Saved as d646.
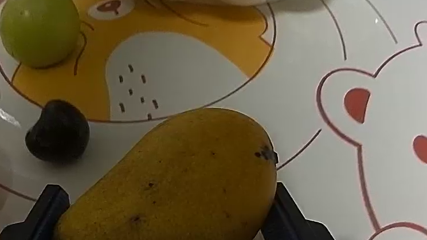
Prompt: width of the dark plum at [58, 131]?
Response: ~1.0 inches

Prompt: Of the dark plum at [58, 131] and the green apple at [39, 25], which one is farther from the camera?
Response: the green apple

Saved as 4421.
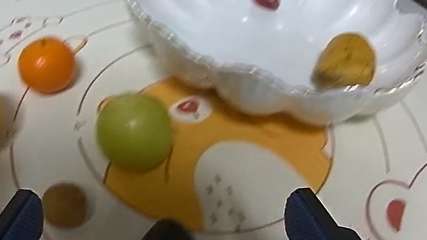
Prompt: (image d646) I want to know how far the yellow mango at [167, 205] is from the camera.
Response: ~3.5 inches

